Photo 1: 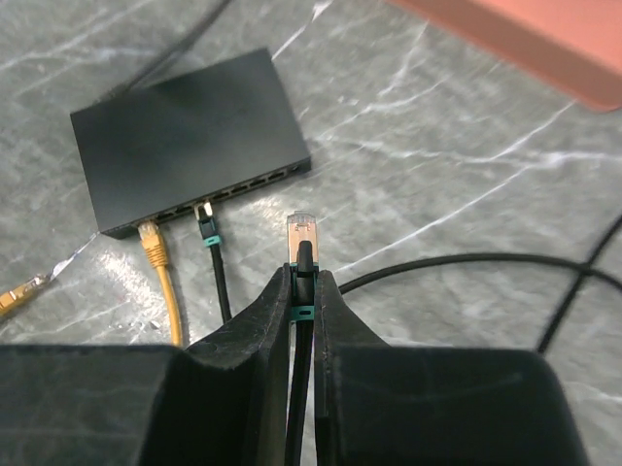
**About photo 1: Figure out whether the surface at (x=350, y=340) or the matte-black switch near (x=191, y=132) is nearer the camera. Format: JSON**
{"value": "surface at (x=350, y=340)"}

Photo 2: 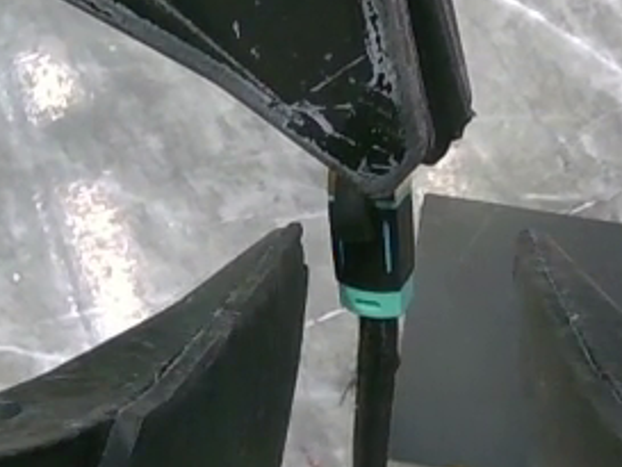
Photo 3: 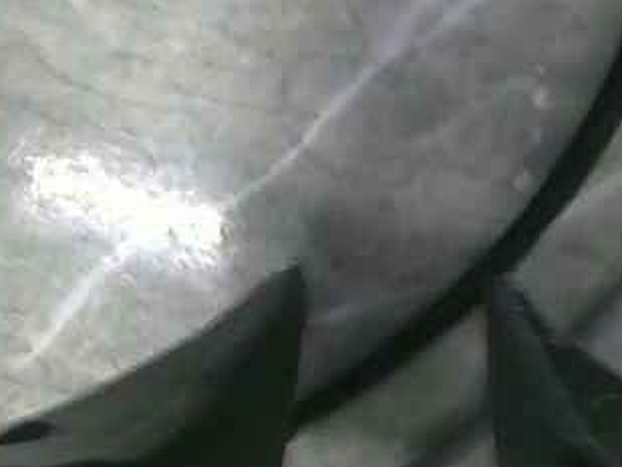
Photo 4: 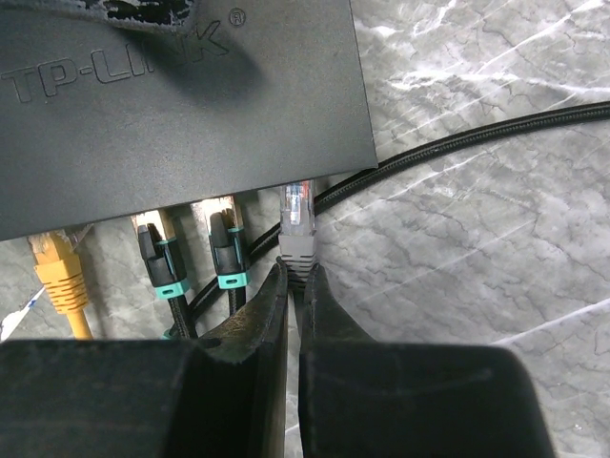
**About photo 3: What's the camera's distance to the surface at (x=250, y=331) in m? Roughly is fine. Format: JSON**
{"value_m": 0.11}

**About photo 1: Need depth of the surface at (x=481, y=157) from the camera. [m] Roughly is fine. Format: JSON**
{"value_m": 0.30}

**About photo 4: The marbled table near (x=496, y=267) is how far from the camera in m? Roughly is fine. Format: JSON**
{"value_m": 0.15}

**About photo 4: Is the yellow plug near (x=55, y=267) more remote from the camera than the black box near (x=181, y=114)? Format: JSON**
{"value": true}

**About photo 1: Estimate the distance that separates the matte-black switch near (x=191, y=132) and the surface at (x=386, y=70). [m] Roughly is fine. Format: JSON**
{"value_m": 0.17}

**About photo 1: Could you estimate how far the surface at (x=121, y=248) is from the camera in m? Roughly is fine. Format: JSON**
{"value_m": 0.29}

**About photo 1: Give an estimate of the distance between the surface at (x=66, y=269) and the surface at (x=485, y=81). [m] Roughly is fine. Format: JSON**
{"value_m": 0.36}

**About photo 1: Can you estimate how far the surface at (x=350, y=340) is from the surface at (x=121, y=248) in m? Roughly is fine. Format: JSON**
{"value_m": 0.26}

